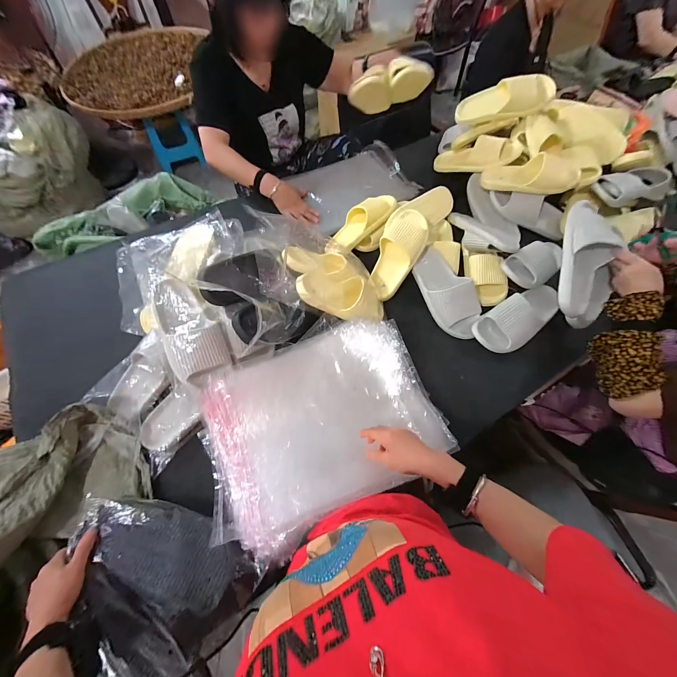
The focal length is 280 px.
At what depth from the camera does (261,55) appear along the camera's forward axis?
0.87 m

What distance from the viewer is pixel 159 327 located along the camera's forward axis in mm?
590

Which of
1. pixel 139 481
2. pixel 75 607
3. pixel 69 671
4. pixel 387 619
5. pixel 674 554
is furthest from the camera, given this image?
pixel 674 554

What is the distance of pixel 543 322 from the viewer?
27.91 inches

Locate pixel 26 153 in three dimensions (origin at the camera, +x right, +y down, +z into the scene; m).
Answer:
(-1.547, -0.917, 1.414)

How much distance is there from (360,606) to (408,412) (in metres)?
0.39

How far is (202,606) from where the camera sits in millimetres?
422

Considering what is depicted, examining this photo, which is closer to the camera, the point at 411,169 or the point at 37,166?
the point at 411,169

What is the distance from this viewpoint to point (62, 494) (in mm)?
528

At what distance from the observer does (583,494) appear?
2.783 ft

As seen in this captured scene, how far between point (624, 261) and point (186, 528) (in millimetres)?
1042

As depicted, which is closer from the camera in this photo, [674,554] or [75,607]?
[75,607]

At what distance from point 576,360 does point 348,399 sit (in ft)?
1.90

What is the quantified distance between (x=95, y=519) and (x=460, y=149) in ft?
4.27

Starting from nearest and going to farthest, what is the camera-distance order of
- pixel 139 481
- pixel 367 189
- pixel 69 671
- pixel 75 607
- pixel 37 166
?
pixel 69 671 < pixel 75 607 < pixel 139 481 < pixel 367 189 < pixel 37 166

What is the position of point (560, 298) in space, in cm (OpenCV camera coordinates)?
(49.5, -8.8, 63.5)

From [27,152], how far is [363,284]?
1.94 metres

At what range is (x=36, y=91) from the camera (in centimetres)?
168.7

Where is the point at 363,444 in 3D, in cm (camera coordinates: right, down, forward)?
(5.0, 20.8, 56.0)

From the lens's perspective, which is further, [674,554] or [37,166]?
[37,166]

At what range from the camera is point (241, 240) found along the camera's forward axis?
0.66m

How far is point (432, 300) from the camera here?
72.6 centimetres

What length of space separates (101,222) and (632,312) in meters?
1.63
